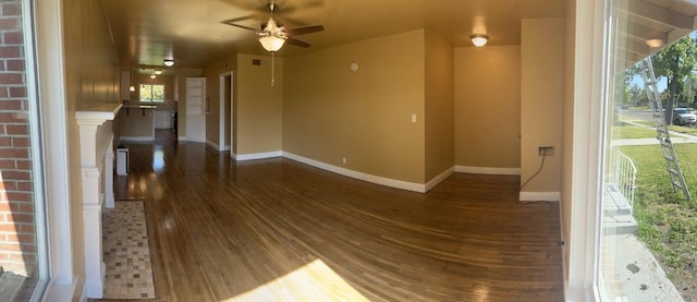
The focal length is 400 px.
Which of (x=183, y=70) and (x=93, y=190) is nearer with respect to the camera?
(x=93, y=190)

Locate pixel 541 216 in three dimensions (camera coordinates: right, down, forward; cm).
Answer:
(207, 70, 429)

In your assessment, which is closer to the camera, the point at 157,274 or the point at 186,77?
the point at 157,274

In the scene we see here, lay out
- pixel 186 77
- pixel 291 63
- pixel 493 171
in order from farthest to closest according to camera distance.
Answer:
pixel 186 77 > pixel 291 63 > pixel 493 171

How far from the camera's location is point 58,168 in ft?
6.14

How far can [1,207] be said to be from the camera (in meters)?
1.54

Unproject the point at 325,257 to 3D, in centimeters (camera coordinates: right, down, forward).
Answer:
(-19, 85, 319)

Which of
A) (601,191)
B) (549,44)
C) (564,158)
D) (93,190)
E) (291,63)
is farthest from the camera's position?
(291,63)

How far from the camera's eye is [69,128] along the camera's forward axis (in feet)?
6.49

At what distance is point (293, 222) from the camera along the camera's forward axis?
411cm

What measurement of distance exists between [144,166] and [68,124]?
242 inches

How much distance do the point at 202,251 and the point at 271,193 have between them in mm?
2157

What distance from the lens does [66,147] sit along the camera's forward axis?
6.25 feet

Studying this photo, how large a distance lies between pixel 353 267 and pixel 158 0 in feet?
11.2

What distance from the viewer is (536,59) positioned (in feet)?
15.8

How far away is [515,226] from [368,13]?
2786mm

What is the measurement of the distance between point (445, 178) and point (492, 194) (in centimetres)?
121

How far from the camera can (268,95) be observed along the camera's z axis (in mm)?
8672

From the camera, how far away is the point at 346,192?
5.55 metres

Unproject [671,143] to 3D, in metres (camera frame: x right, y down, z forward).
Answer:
(0.69, -0.02, 0.85)

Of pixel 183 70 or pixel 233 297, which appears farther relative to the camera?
pixel 183 70

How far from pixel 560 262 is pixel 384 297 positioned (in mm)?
1449

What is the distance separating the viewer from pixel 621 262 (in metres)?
1.36
